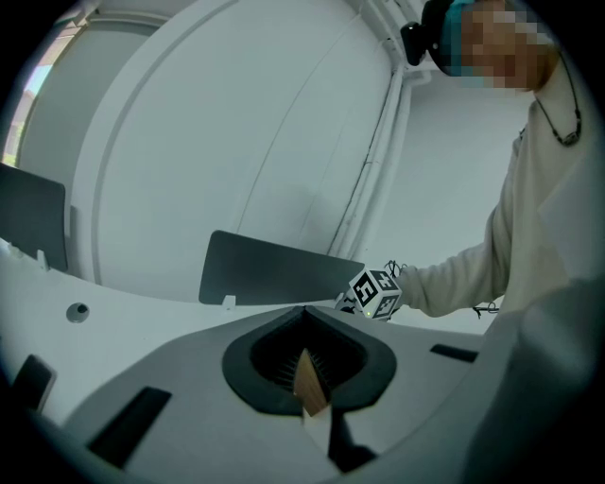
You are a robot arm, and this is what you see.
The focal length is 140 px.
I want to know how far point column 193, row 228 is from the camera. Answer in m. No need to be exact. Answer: 0.38 meters
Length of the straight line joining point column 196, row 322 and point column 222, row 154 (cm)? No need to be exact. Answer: 49 centimeters
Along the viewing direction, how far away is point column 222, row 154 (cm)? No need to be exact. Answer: 36 centimeters
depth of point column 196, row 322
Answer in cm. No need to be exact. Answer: 30 centimeters
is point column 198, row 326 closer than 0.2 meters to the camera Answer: no
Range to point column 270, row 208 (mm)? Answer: 514 millimeters
